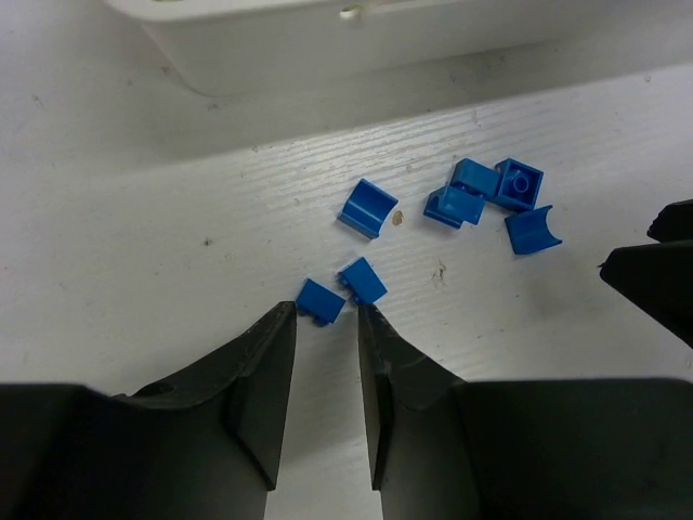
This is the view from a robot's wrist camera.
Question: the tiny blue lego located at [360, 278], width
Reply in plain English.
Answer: Around 0.010 metres across.

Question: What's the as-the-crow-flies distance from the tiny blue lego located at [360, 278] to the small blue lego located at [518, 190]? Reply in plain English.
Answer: About 0.070 metres, straight-line.

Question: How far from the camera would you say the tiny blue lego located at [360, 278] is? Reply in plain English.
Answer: I'd say 0.153 metres.

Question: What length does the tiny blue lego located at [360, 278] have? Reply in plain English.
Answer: 0.016 metres or so.

